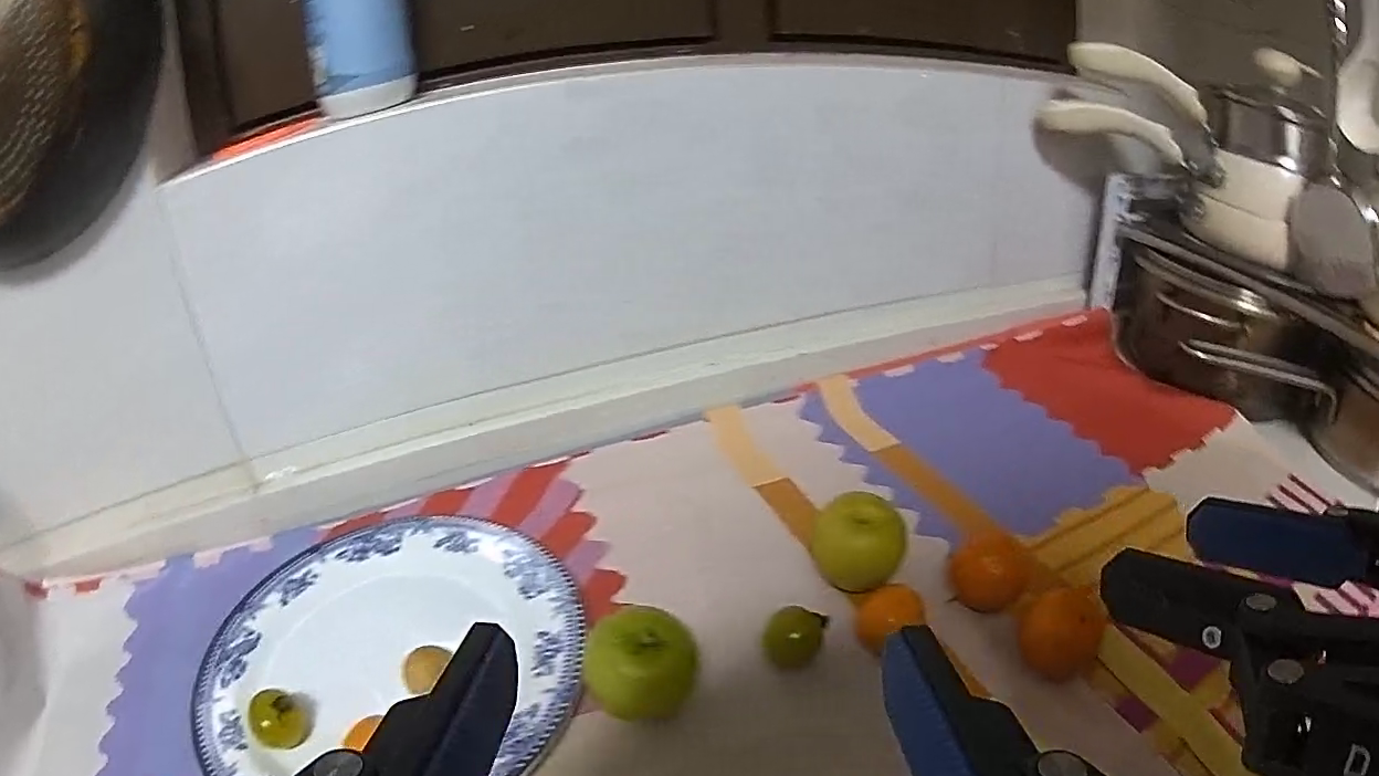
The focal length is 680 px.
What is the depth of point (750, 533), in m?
0.383
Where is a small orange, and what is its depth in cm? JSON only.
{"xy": [992, 566], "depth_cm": 30.1}
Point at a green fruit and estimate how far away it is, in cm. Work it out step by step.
Pixel: (642, 660)
Opposite edges: (582, 662), (697, 662)
Apparent size = 697 - 582 = 115 px
Actual size ≈ 4.7 cm
Depth = focal length * actual size / apparent size = 680 * 4.7 / 115 = 27.8 cm
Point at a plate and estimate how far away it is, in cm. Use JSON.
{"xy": [329, 630], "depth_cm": 32.4}
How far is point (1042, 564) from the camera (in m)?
0.340
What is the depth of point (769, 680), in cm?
29.5
